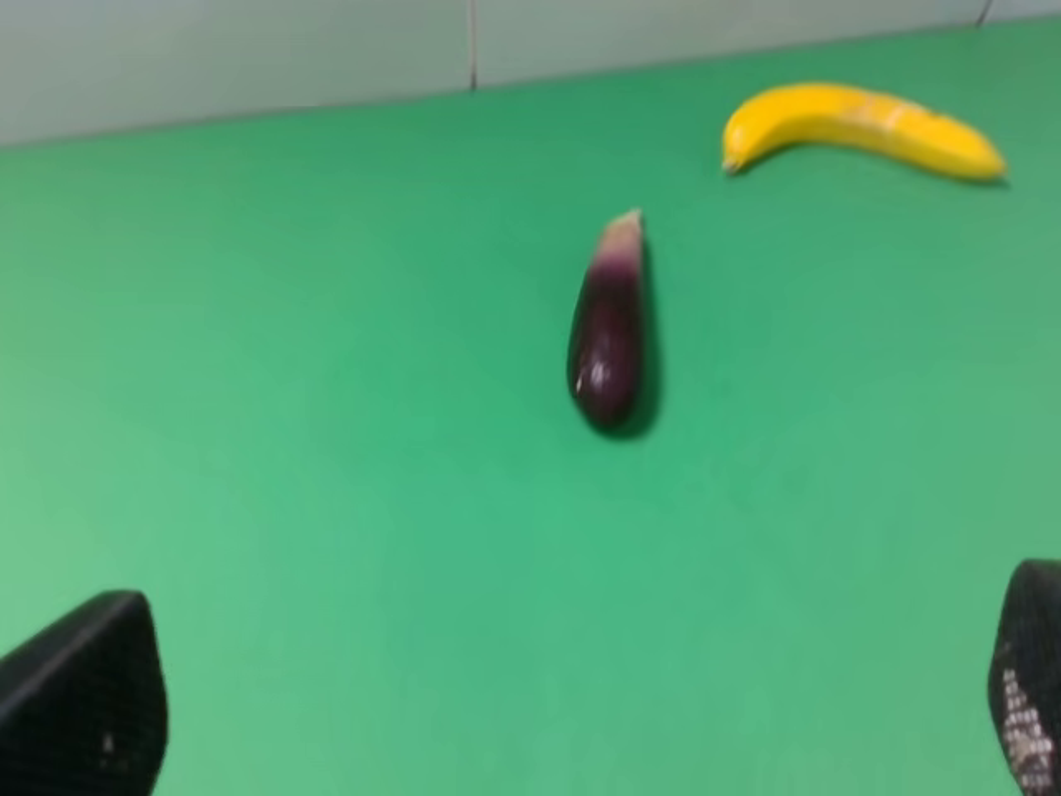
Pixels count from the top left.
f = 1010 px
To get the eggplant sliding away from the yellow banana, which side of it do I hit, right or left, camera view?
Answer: Right
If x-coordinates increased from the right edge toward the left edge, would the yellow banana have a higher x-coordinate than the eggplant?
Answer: No
